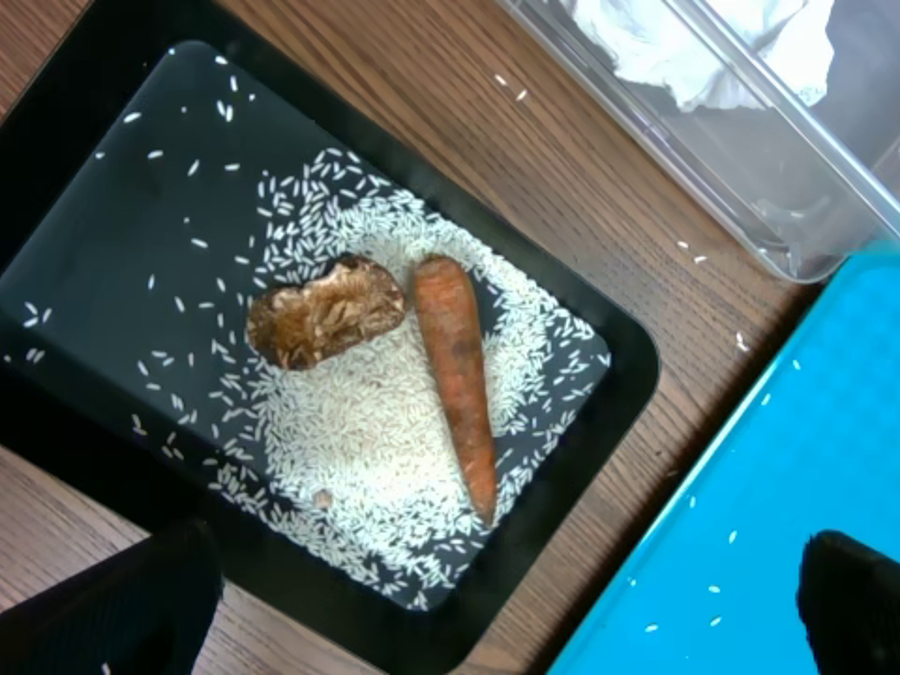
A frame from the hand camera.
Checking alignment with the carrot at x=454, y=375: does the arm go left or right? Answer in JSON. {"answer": "left"}
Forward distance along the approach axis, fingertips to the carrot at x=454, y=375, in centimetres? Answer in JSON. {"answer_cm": 16.2}
